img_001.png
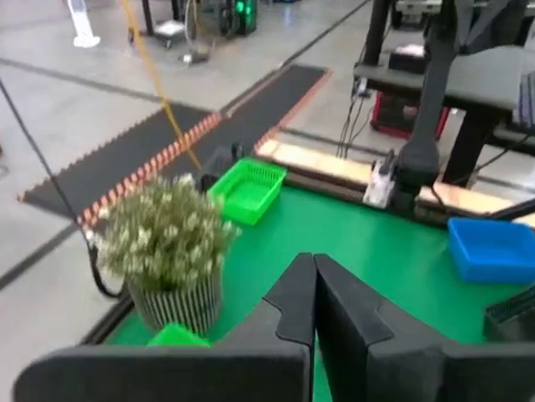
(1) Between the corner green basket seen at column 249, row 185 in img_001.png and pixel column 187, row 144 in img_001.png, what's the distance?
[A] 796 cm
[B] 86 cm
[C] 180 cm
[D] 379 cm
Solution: C
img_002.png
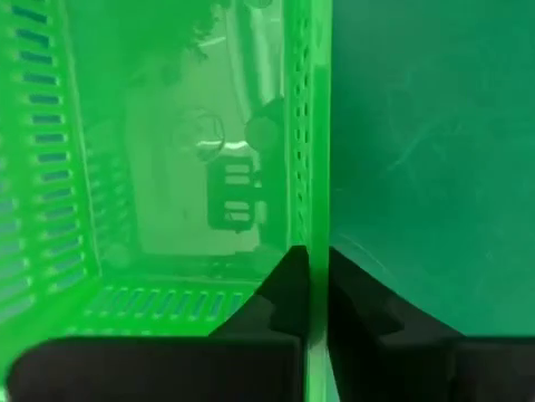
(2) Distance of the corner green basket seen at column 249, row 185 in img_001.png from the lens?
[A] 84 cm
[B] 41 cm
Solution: A
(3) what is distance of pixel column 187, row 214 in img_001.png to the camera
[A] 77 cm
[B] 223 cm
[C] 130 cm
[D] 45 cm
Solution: D
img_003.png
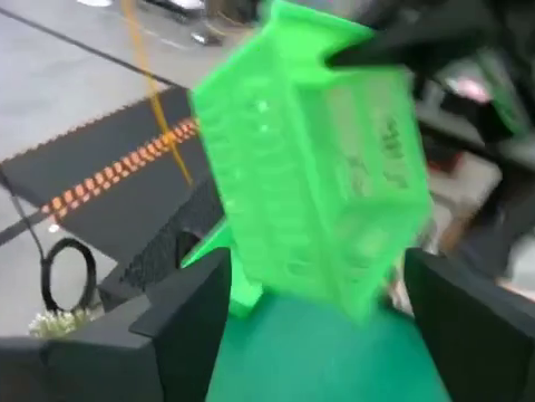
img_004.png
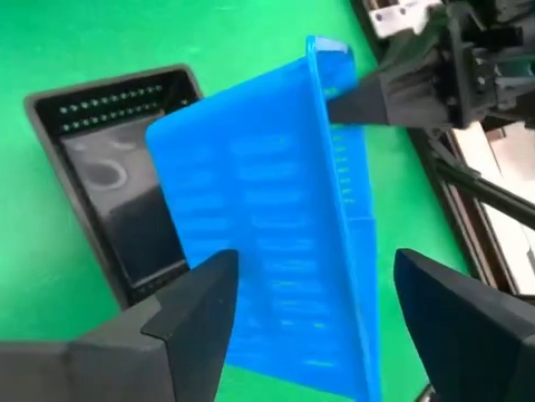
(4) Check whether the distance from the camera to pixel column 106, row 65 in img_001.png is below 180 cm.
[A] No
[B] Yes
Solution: A
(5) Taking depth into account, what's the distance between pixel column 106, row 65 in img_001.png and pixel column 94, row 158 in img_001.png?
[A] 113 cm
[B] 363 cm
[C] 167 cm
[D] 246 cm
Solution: C
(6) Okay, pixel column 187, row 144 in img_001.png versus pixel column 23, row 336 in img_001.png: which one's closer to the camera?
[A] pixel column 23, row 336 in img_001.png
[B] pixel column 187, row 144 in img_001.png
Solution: A
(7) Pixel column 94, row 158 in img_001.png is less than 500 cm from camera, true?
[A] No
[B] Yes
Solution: B
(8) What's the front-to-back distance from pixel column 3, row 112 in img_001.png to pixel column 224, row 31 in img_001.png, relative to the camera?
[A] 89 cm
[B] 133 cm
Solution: B
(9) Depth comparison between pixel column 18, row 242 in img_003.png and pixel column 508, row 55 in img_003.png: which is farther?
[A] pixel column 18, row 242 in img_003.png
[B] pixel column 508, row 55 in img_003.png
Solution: A
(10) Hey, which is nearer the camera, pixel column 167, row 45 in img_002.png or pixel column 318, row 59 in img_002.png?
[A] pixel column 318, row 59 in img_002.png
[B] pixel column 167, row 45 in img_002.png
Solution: A
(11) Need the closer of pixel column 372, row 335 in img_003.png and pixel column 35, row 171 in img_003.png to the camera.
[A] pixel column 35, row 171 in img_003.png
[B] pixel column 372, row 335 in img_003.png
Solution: B
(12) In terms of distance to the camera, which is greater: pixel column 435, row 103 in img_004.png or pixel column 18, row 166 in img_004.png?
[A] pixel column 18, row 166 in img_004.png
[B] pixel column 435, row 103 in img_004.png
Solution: A
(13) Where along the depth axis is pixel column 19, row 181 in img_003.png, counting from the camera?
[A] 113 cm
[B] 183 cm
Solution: B
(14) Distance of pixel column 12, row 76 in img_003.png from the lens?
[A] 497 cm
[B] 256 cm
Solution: B
